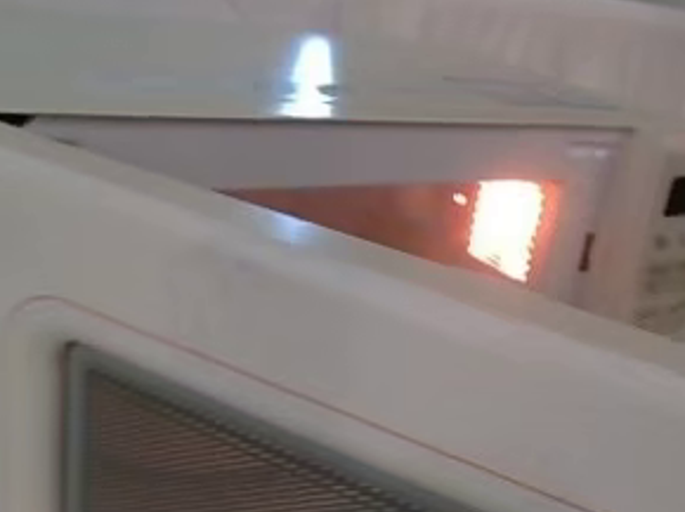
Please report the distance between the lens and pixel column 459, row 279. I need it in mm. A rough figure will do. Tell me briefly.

Approximately 240 mm.

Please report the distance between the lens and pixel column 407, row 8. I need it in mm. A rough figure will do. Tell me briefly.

Approximately 803 mm.

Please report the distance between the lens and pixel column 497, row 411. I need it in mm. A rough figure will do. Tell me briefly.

Approximately 223 mm.

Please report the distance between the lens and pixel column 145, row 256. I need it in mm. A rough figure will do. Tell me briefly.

Approximately 268 mm.

